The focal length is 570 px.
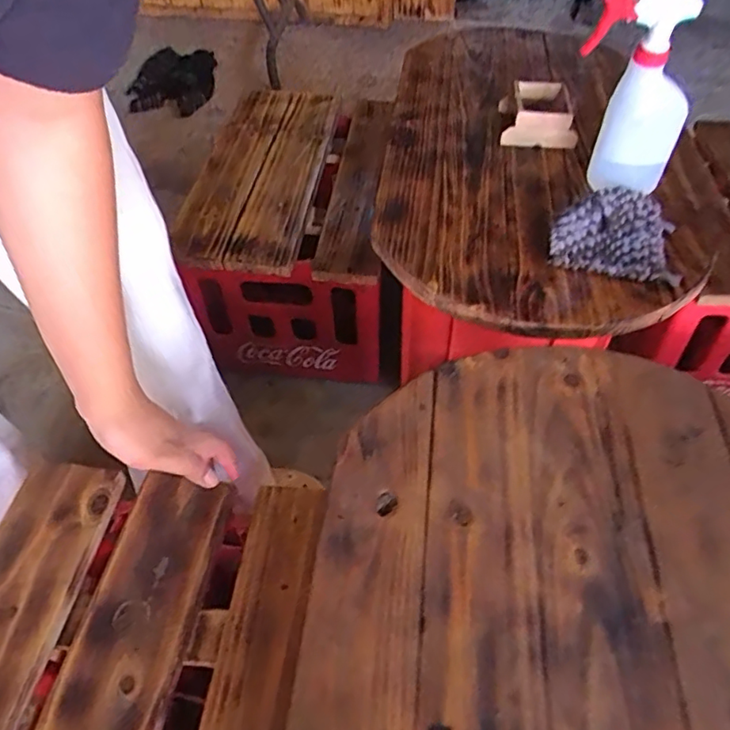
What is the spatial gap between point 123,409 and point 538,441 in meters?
0.323

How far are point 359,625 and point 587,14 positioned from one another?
1.495m

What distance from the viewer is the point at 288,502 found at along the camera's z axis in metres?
0.530

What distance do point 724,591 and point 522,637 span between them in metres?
0.142

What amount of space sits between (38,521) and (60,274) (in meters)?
0.252

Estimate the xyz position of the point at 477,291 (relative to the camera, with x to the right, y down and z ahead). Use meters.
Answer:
(0.112, -0.074, 0.561)

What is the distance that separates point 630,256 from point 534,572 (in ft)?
1.132

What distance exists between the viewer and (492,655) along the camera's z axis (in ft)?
1.200

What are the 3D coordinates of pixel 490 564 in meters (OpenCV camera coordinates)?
(0.088, 0.138, 0.401)

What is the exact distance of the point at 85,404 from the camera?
1.425ft

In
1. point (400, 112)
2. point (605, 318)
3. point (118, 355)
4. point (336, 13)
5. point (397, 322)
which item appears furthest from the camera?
point (336, 13)

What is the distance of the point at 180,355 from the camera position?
0.540 metres

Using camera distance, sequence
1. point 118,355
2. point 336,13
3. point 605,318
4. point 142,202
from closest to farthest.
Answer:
point 118,355
point 142,202
point 605,318
point 336,13

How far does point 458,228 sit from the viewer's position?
61.4 cm

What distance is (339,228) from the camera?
75.3 cm

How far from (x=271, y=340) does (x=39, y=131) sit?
55.6 cm

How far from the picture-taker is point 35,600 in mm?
484

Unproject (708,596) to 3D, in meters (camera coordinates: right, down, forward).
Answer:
(0.228, 0.154, 0.377)

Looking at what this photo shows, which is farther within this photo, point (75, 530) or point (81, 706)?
point (75, 530)

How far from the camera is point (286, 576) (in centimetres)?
49.1

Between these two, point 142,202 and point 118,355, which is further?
point 142,202

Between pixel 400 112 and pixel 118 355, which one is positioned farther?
pixel 400 112

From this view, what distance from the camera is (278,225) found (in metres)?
0.756
